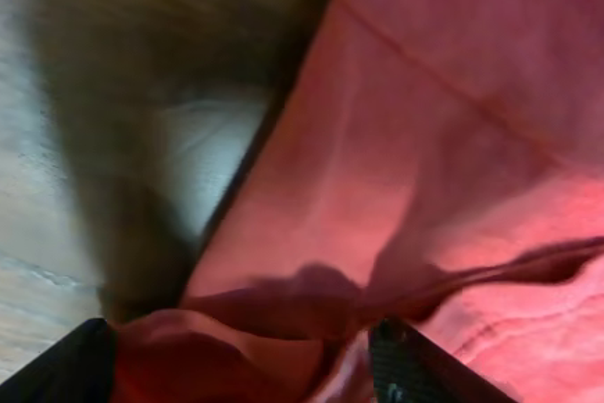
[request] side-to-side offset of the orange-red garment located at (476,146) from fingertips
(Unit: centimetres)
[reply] Right 4.3 centimetres
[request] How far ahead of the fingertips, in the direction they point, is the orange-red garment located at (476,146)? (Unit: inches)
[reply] 0.2 inches
